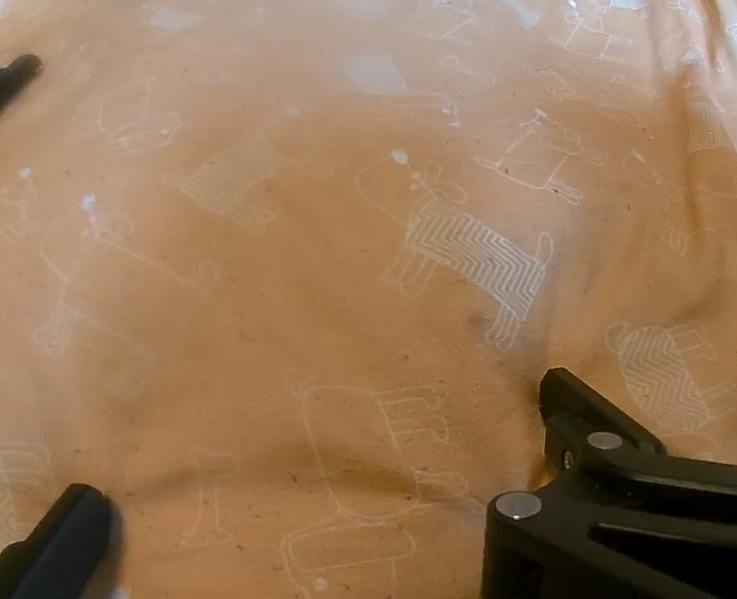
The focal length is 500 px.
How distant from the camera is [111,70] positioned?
105mm

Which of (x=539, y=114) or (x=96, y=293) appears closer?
(x=96, y=293)

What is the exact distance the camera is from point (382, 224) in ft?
0.277

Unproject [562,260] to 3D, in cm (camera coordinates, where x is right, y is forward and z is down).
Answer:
(3.3, 8.1, -0.7)

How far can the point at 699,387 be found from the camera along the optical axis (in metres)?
0.071

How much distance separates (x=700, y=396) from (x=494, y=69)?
8.5 cm

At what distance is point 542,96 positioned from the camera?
107 mm

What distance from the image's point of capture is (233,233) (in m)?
0.086

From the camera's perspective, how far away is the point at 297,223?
8.6cm

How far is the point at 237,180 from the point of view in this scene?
0.088 m

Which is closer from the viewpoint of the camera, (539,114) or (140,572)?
(140,572)

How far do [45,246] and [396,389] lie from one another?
7.3 centimetres

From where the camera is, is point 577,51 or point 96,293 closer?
point 96,293

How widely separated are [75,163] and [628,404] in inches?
4.49

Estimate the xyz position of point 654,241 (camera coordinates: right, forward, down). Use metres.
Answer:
(0.057, 0.088, -0.013)

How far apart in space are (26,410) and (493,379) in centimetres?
7.7

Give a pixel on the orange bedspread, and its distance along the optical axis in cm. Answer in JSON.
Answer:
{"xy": [289, 153], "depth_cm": 9.0}

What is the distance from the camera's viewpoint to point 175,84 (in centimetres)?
10.1
